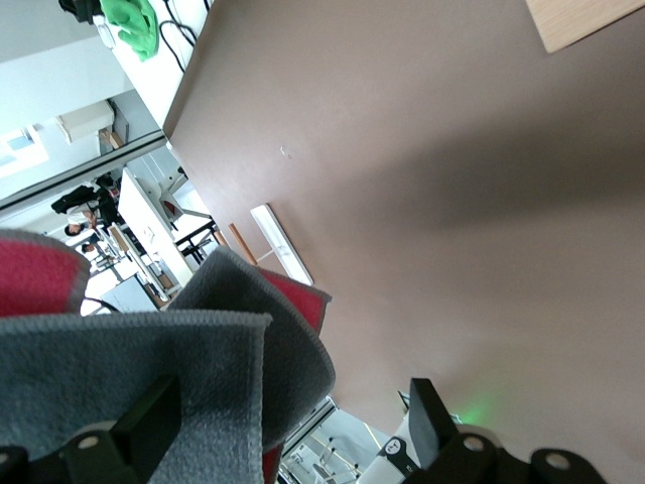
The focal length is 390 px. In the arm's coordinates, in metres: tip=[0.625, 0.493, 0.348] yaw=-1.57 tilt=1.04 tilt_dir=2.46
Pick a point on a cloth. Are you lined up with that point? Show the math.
Cloth: at (151, 353)
Going straight down, the gripper lands at: (613, 100)
Offset right in the picture ≈ -0.044 m
Offset up in the picture ≈ 0.019 m, after correcting for the viewing angle (in raw pixels, the point is below the landing spot)
Picture right, in the arm's axes = (cos(yaw), sin(yaw)) = (cos(-1.57), sin(-1.57)) = (0.001, -1.000)
Picture up, in the arm's axes = (-sin(yaw), cos(yaw)) = (1.000, 0.001)
Move = offset right × picture right + offset up × picture up = -0.044 × (0.001, -1.000) + 0.019 × (1.000, 0.001) = (0.019, 0.044) m
Target = tip + move = (0.625, 0.493) + (0.019, 0.044) = (0.644, 0.537) m
Distance to move = √(0.019² + 0.044²) = 0.048 m
Lined up (within 0.02 m)? 0.048 ≥ 0.02, so no
